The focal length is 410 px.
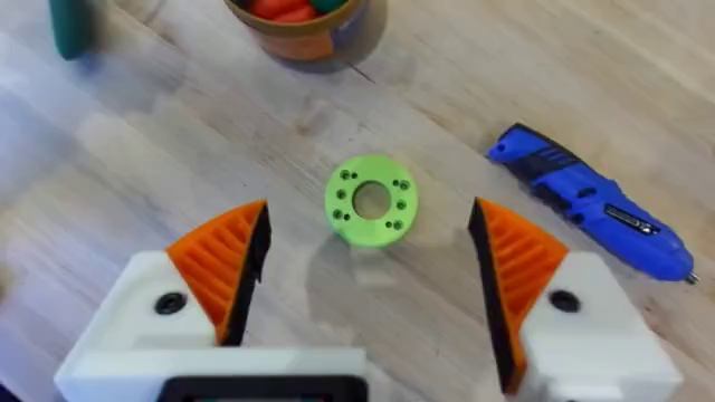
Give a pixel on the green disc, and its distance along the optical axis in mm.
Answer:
(371,201), 405 mm

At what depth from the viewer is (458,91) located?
16.65 inches

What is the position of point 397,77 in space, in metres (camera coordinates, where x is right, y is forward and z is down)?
(0.036, 0.426, -0.123)

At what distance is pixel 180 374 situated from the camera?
0.306ft

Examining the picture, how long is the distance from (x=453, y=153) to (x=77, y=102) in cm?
39.4

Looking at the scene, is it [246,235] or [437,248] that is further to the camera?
[437,248]

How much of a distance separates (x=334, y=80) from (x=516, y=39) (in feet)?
0.65

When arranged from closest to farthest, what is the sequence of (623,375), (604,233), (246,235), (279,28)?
(623,375)
(246,235)
(279,28)
(604,233)

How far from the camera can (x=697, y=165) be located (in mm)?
407

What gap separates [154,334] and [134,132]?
378mm

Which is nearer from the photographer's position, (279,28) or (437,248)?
(279,28)

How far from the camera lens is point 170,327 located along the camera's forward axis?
4.22 inches

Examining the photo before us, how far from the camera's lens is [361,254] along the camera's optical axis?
40.1 centimetres

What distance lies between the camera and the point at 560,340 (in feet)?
0.34

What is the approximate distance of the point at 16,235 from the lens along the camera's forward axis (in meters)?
0.41

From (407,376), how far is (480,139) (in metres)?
0.24

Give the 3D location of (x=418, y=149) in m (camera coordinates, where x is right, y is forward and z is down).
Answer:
(0.057, 0.415, -0.047)

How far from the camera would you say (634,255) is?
1.203 ft

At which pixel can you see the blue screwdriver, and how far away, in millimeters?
(591, 203), 365 millimeters
